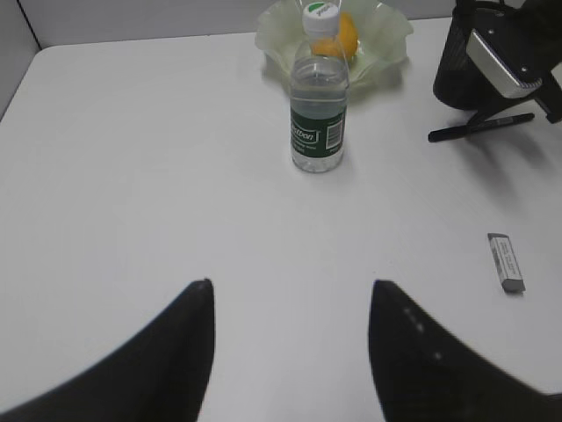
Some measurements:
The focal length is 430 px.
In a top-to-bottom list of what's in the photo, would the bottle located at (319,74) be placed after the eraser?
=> No.
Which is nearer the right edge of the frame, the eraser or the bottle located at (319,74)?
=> The eraser.
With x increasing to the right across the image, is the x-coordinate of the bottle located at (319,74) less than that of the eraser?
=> Yes.
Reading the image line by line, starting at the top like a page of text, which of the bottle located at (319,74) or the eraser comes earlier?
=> The bottle.
